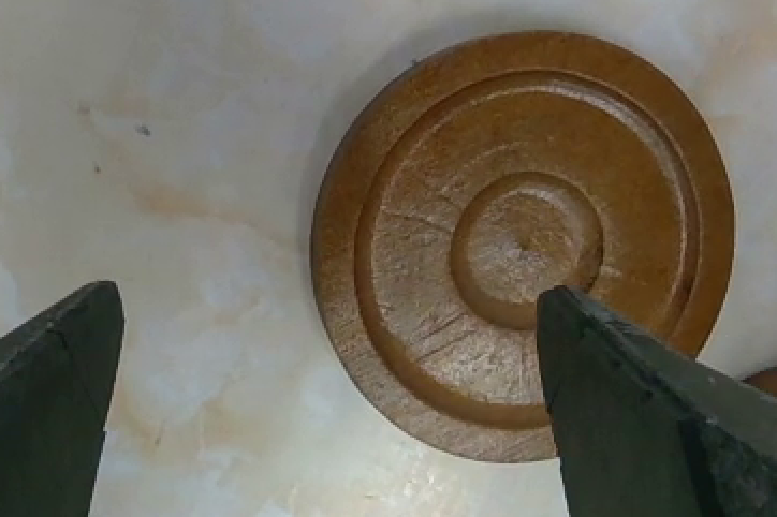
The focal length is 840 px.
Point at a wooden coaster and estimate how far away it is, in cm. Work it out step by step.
Location: (531, 161)
Endpoints: (343, 363), (694, 108)
Size in pixels = √((694 - 343)² + (363 - 108)²) = 434 px
Physical size ≈ 10.8 cm
Distance from the camera = focal length · physical size / size in pixels = 840 · 10.8 / 434 = 20.9 cm
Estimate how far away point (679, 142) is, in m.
0.210
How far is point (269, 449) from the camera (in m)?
0.217
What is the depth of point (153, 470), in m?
0.213
